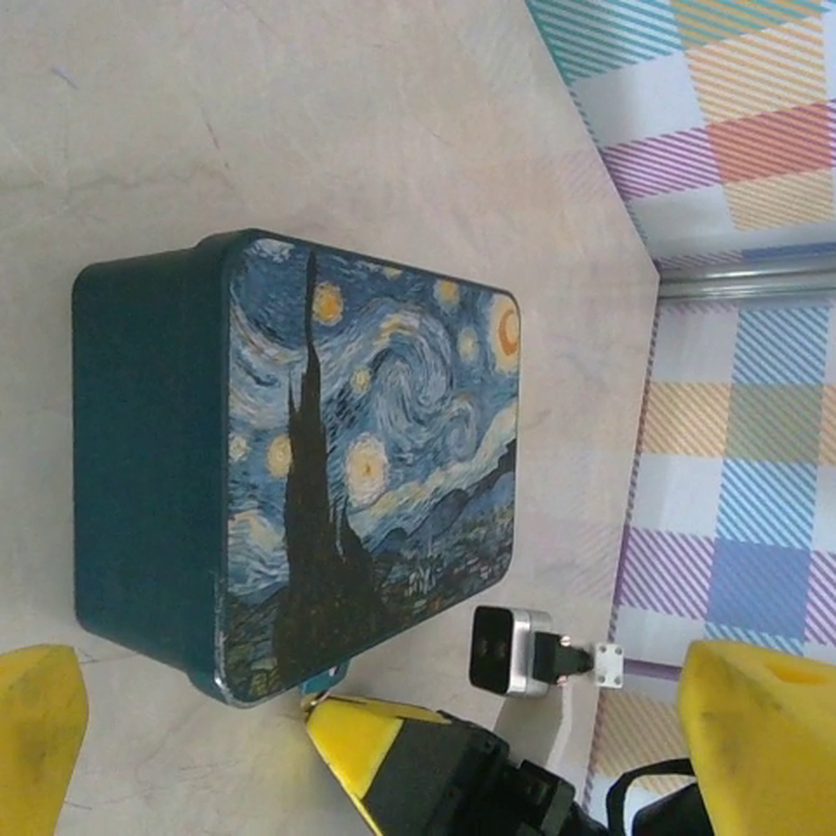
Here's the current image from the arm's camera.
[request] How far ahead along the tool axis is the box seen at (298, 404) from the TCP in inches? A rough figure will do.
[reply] 4 in
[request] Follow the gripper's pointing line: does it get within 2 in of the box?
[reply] yes
